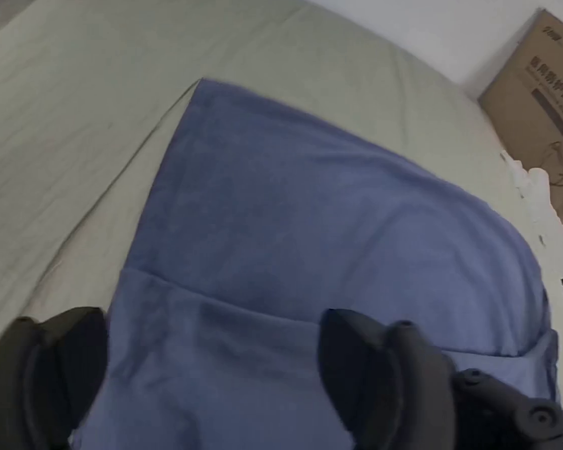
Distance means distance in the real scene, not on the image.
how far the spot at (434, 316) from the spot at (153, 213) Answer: Around 276mm.
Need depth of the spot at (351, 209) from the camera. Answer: 275mm or so.
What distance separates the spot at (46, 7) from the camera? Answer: The spot at (46, 7) sits about 253mm away.
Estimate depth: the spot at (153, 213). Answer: Roughly 192mm from the viewpoint.
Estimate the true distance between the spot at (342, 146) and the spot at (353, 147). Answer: My estimate is 18mm.
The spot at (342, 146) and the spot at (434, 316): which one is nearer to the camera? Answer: That would be the spot at (434, 316).
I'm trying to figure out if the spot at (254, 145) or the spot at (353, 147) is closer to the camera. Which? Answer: The spot at (254, 145), I think.
